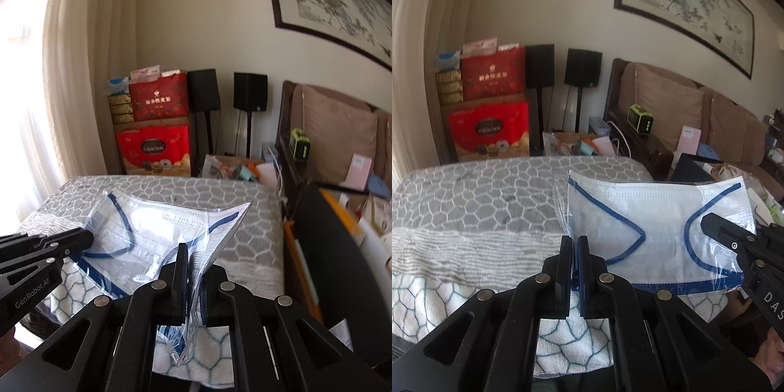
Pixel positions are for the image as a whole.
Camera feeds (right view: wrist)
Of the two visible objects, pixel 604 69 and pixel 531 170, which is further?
pixel 604 69

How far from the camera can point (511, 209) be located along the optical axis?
0.280 metres

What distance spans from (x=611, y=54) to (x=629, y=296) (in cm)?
130.6

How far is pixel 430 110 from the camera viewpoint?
44.2cm

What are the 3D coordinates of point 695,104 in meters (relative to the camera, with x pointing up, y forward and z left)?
(0.597, 0.975, -0.722)

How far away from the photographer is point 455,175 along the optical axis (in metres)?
0.325

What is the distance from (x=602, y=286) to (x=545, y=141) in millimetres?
774

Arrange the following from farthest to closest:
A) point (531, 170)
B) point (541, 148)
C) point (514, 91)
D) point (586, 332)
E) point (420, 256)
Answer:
1. point (541, 148)
2. point (514, 91)
3. point (531, 170)
4. point (420, 256)
5. point (586, 332)

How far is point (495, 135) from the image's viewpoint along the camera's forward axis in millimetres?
655

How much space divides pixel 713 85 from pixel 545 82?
4.858 ft

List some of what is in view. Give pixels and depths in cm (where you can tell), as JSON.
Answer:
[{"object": "clear plastic sleeve", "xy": [653, 229]}, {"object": "grey-and-white honeycomb-patterned towel", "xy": [478, 211], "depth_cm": 26.5}]

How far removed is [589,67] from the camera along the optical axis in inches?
32.32

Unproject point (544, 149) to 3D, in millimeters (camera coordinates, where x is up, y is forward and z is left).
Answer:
(187, 721, 173)

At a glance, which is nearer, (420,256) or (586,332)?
(586,332)

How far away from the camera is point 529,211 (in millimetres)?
282

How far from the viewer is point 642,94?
0.898 m

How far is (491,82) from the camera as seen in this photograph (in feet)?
1.918

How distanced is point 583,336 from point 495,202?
0.244 metres
